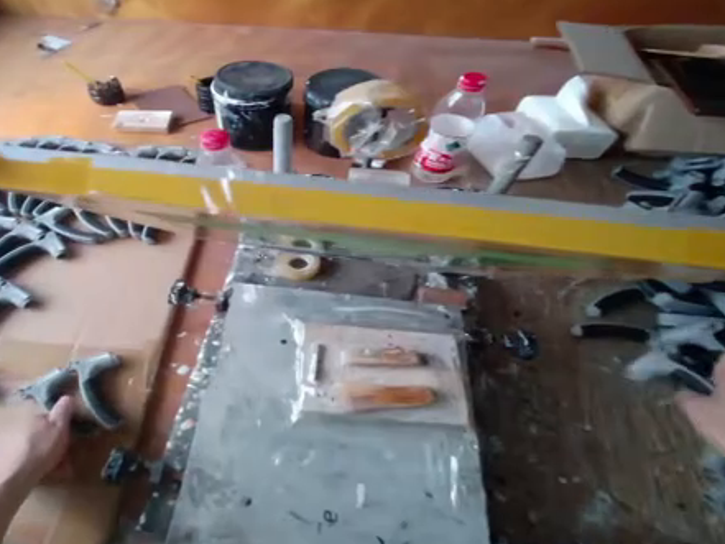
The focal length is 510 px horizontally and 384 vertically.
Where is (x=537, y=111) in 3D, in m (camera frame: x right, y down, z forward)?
(0.274, -0.349, 0.862)

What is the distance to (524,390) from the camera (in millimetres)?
619

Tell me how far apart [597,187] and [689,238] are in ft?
2.434

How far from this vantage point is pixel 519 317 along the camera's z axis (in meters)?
0.677

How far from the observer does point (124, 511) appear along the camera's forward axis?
1.597ft

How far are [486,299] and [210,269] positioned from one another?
0.345m

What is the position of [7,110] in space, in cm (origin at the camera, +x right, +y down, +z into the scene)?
(-65.6, -39.6, 79.1)

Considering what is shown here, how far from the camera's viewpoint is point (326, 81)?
70.9 centimetres

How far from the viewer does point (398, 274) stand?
645 millimetres

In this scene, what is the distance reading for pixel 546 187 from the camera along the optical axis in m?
0.838

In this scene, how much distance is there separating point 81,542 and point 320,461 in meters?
0.227

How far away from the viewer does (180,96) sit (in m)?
0.883

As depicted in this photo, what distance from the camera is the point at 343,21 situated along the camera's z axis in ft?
3.456

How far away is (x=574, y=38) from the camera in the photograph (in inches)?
30.49

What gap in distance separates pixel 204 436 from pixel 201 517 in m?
0.074

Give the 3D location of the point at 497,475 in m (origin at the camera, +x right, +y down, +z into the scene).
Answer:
(0.112, 0.240, 0.565)
